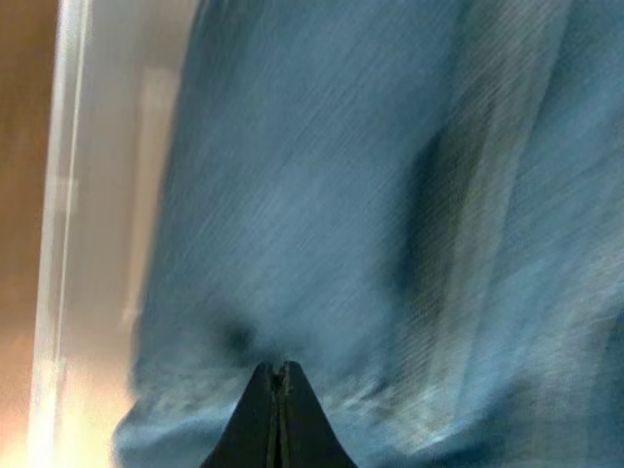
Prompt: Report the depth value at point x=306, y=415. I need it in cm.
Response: approx. 6.9 centimeters

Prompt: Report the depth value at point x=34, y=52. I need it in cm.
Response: approx. 25.8 centimeters

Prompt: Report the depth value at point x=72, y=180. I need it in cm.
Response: approx. 25.8 centimeters

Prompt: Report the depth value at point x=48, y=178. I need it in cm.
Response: approx. 25.7 centimeters

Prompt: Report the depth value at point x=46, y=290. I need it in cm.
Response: approx. 25.6 centimeters

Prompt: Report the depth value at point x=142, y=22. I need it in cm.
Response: approx. 25.3 centimeters

